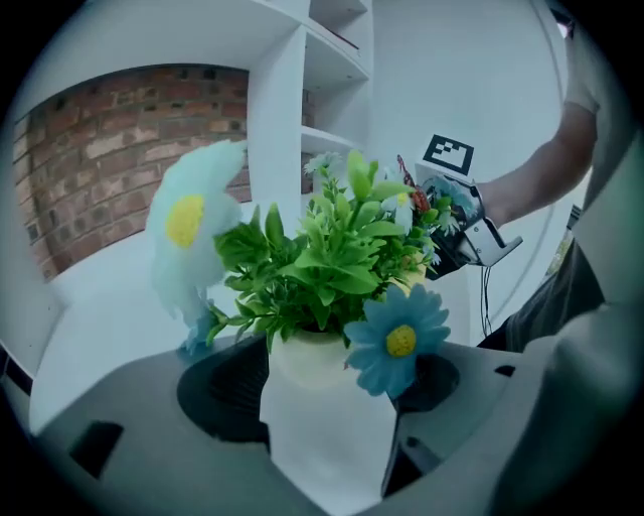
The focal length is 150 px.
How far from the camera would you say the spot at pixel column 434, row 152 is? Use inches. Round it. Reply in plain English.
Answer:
From the lens, the spot at pixel column 434, row 152 is about 5 in away.
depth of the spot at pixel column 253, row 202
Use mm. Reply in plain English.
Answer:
The camera is separated from the spot at pixel column 253, row 202 by 449 mm.
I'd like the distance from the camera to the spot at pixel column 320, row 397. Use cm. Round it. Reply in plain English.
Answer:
The spot at pixel column 320, row 397 is at a depth of 11 cm.
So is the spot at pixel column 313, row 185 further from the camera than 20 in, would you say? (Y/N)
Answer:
Y
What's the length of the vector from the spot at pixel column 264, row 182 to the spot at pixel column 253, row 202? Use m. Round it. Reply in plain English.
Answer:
The 3D distance between the spot at pixel column 264, row 182 and the spot at pixel column 253, row 202 comes to 0.11 m.
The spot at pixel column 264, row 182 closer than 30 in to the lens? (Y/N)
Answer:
Y
